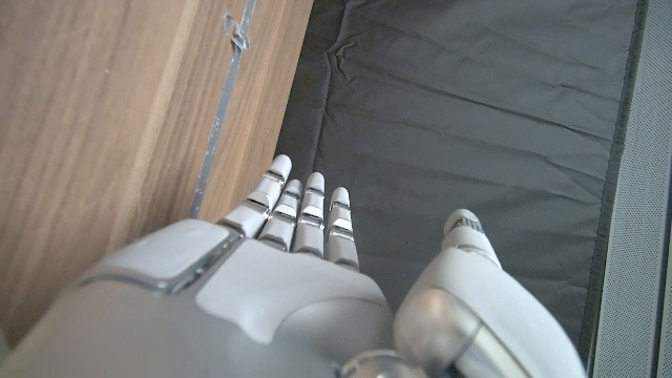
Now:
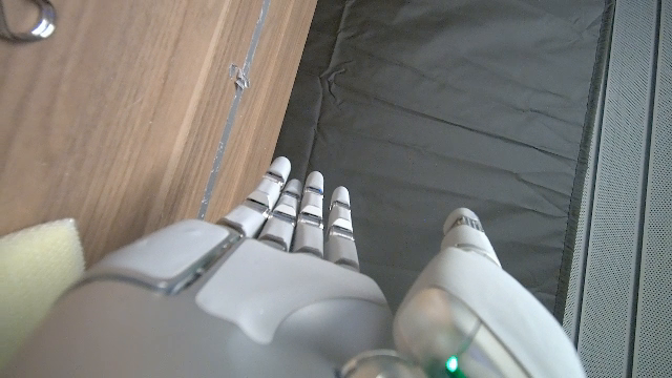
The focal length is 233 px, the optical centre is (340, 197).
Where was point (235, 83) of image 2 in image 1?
[232, 41]
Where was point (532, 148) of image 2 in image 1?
[563, 128]
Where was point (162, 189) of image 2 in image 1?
[136, 173]
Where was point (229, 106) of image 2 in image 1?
[225, 71]
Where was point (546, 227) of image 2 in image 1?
[578, 214]
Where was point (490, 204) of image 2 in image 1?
[517, 190]
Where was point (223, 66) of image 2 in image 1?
[214, 13]
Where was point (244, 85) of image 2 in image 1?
[242, 45]
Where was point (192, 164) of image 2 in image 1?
[179, 141]
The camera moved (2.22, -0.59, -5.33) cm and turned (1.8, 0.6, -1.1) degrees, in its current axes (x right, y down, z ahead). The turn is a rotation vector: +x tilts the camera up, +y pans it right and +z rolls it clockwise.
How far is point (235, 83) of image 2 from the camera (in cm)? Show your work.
In image 1: (232, 41)
Lens distortion: small, but non-square pixels can throw off triangulation
Depth by eye: about 27.8 cm
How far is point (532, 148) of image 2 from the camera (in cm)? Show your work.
In image 1: (563, 128)
Lens distortion: small
Without the rotation = (563, 128) rotated by (-1.8, -0.6, 1.1) degrees = (558, 141)
Parallax in x = 558 - 532 = 26 px
Pixels from centre = 558 - 340 = 218 px
Depth = (focal length * move right - pixels from centre * move ahead) / parallax = (233 * 2.22 - 218 * (-5.33)) / 26 = (517.26 - (-1161.94)) / 26 = 1679.2 / 26 = 64.6 cm
